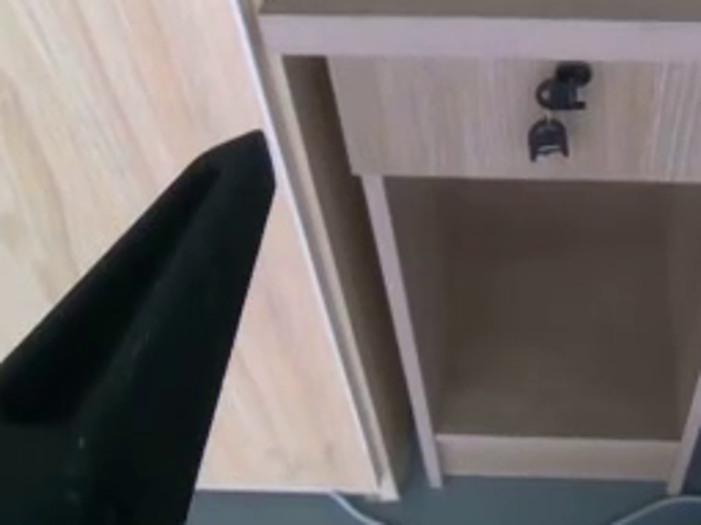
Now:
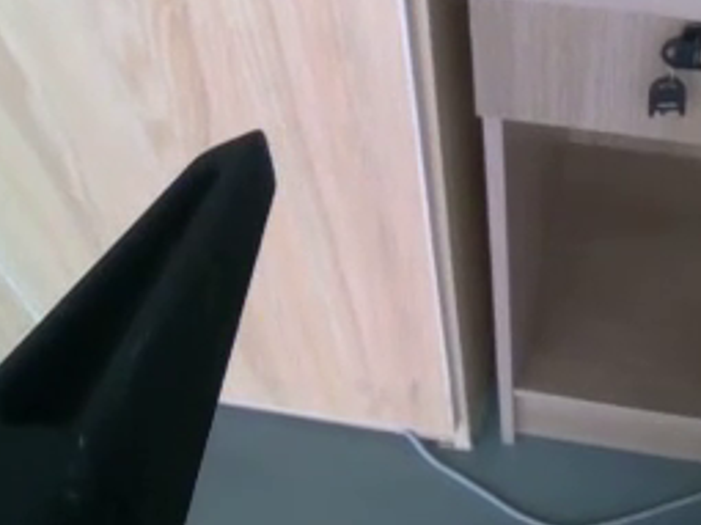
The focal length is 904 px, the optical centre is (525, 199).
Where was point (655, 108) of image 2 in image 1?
[537, 151]
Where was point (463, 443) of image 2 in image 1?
[389, 495]
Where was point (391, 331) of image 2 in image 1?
[296, 397]
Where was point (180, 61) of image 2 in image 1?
[19, 152]
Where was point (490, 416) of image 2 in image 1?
[413, 463]
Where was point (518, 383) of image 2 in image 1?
[438, 428]
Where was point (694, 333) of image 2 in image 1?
[611, 352]
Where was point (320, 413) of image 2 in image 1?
[233, 486]
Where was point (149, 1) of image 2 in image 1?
out of view
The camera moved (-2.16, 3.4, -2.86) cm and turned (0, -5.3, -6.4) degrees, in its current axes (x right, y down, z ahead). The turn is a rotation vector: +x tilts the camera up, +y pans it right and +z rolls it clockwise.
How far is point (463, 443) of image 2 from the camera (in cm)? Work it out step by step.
Same point in image 1: (389, 495)
Lens distortion: small
Corrected for the turn = (389, 495) rotated by (0, 5.3, 6.4) degrees = (442, 480)
Disparity in y = 480 - 443 = 37 px
Pixels from centre = 480 - 199 = 281 px
Depth = (focal length * move down - pixels from centre * move ahead) / disparity = (904 * 3.4 - 281 * (-2.86)) / 37 = (3073.6 - (-803.66)) / 37 = 3877.26 / 37 = 104.8 cm
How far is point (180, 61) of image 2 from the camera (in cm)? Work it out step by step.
Same point in image 1: (19, 152)
Lens distortion: small
Corrected for the turn = (19, 152) rotated by (0, 5.3, 6.4) degrees = (131, 105)
Disparity in x = 131 - 180 = -49 px
Pixels from centre = 131 - 525 = -394 px
Depth = (focal length * move right - pixels from centre * move ahead) / disparity = (904 * (-2.16) - (-394) * (-2.86)) / (-49) = (-1952.64 - 1126.84) / (-49) = -3079.48 / (-49) = 62.8 cm
